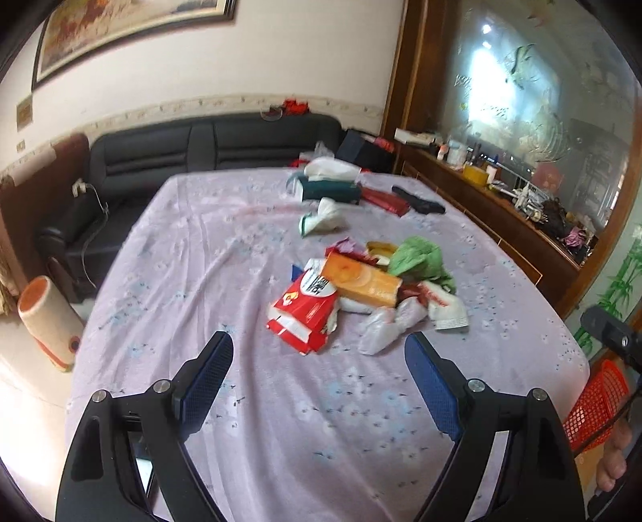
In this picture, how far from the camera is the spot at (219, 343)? 0.096 m
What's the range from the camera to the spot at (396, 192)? 0.700 m
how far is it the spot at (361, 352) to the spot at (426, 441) 0.134 m
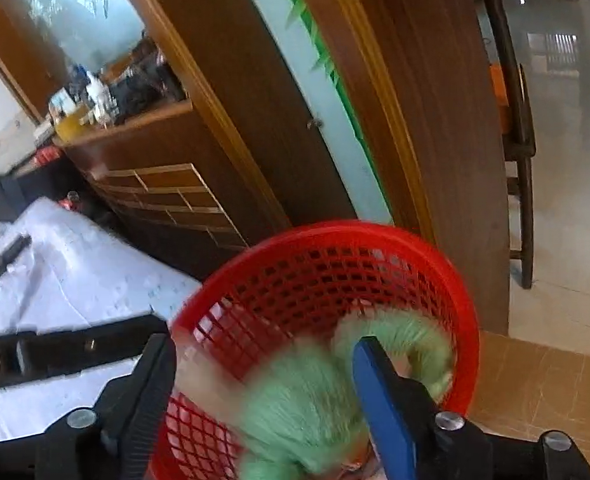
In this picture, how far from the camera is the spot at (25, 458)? 0.059 m
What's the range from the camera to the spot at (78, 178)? 1.442 m
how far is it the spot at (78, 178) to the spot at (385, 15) 1.522 m
